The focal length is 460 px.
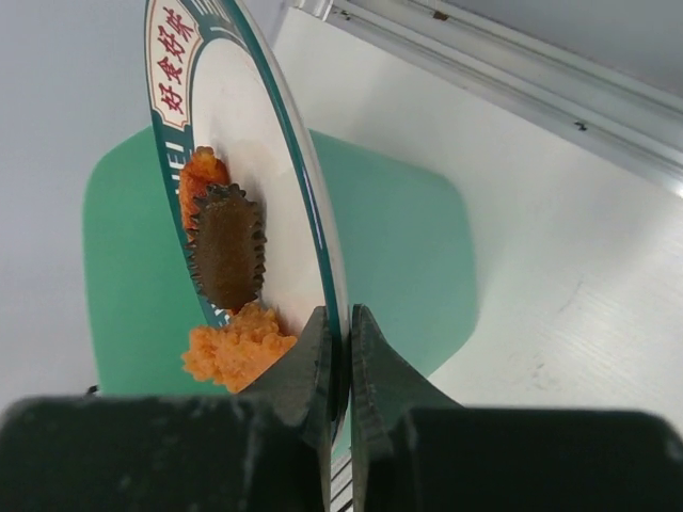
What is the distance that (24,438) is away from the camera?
0.03 metres

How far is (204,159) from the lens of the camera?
19.5cm

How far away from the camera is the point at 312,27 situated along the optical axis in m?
0.53

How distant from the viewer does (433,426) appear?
33 mm

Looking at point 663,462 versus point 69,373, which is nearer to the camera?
point 663,462

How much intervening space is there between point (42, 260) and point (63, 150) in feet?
0.44

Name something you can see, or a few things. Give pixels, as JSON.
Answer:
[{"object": "white plate", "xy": [247, 139]}]

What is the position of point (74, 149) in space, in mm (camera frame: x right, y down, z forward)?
(-283, -112, 489)

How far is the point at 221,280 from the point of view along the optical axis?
0.647 feet

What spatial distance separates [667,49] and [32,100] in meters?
0.56

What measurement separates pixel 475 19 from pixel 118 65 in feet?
1.19

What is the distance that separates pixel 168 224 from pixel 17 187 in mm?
234

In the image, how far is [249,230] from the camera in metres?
0.19

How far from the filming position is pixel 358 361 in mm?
97

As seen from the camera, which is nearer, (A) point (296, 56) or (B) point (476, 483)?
(B) point (476, 483)

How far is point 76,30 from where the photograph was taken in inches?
17.10

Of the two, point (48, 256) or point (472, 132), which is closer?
point (472, 132)

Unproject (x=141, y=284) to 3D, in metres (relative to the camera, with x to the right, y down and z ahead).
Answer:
(-0.152, 0.022, 0.351)
